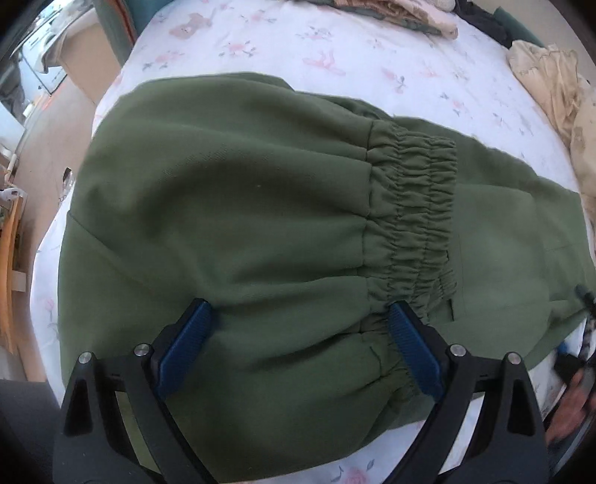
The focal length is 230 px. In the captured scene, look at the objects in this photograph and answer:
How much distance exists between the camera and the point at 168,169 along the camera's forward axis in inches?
3.41

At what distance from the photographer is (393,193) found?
0.103 metres

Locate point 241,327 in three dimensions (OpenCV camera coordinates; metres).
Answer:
(-0.026, 0.040, 0.097)

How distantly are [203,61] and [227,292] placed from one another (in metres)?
0.253

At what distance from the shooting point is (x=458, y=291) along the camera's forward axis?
125mm

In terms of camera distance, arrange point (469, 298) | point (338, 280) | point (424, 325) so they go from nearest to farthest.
1. point (424, 325)
2. point (338, 280)
3. point (469, 298)

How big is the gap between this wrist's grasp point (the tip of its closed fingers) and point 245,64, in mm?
234

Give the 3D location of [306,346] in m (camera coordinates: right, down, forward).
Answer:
(0.004, 0.048, 0.096)

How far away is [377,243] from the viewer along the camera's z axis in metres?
0.105

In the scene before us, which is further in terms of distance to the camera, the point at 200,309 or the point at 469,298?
the point at 469,298

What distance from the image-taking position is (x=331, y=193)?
99 mm

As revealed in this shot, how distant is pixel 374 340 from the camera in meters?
0.104

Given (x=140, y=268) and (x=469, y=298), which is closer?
(x=140, y=268)

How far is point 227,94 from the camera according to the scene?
99mm

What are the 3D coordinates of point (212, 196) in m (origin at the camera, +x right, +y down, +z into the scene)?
(-0.039, -0.019, 0.098)

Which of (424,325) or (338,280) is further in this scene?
(338,280)

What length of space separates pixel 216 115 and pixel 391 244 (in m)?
0.109

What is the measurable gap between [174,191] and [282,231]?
2.12 inches

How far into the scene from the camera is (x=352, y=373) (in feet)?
0.312

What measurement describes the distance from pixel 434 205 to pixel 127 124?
6.63 inches

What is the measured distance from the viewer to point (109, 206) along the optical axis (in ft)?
0.288

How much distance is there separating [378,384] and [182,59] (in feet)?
1.152

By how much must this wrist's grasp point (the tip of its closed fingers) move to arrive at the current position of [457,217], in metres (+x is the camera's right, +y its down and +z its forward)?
(0.117, -0.051, 0.009)

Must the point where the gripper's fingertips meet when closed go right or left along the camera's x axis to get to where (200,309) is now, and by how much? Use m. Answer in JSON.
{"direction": "left", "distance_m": 0.043}

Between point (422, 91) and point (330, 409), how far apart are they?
1.067 ft

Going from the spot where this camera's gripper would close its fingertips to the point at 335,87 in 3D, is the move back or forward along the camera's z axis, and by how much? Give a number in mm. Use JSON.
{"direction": "forward", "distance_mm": 59}

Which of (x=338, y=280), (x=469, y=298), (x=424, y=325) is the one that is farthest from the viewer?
(x=469, y=298)
